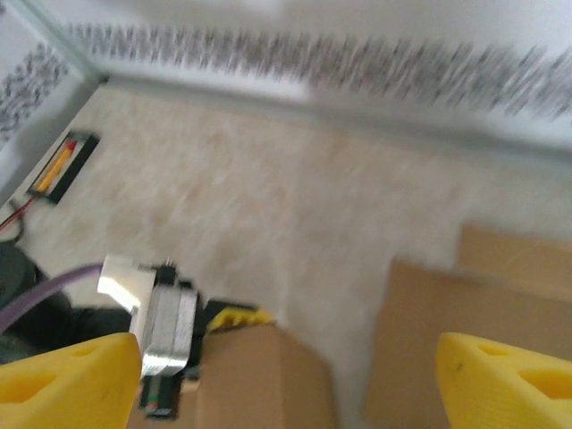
Which one is closer to the lens, pixel (276,411) or pixel (361,211), in this image? -> pixel (276,411)
Farther one, pixel (114,327) or pixel (111,146)? -> pixel (111,146)
Depth reading at pixel (541,92) in centimeters? -> 33.5 cm
